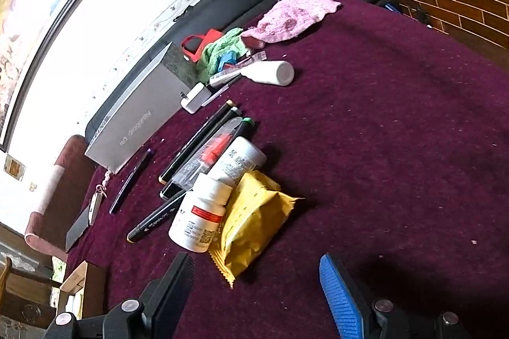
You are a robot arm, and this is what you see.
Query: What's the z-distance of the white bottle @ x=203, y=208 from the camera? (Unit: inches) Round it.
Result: The camera is 7 inches from the white bottle @ x=203, y=208.
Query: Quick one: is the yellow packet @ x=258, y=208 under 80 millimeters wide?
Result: yes
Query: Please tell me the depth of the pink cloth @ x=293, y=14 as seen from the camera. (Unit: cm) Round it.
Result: The depth is 29 centimeters.
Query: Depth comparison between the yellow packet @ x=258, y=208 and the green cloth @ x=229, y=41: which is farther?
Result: It's the green cloth.
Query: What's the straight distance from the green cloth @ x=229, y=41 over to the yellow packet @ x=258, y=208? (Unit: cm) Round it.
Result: Estimated: 42 centimeters.
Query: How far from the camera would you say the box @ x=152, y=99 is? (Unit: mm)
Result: Around 400 millimeters.
